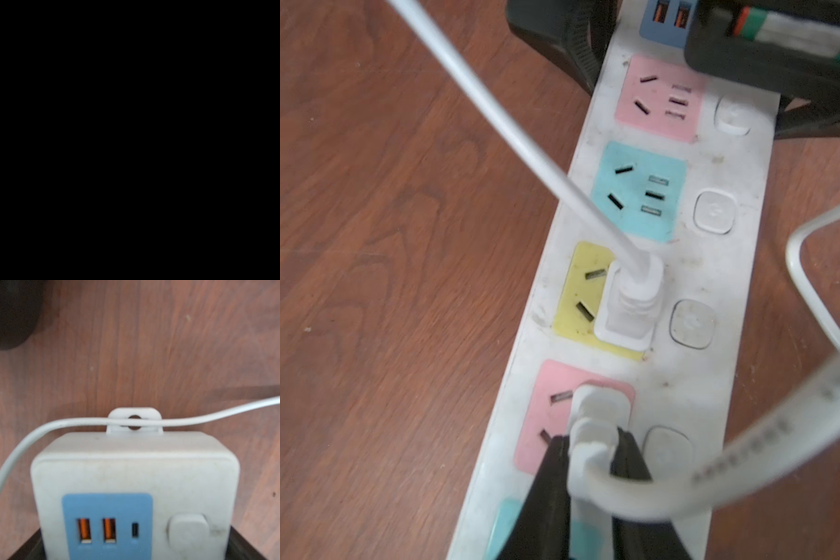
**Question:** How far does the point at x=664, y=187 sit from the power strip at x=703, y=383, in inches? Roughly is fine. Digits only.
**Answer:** 3

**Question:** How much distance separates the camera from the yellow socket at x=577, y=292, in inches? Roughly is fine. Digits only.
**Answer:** 4

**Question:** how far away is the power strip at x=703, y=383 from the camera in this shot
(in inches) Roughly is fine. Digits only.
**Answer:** 4

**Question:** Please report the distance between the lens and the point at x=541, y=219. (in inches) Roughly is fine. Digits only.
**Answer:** 6

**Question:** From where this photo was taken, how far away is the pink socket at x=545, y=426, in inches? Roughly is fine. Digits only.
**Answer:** 4

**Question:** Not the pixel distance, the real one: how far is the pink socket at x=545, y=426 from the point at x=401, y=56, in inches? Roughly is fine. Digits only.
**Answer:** 8

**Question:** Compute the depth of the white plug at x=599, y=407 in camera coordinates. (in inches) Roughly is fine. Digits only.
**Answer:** 4

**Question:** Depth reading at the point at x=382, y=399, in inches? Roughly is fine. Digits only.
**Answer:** 6

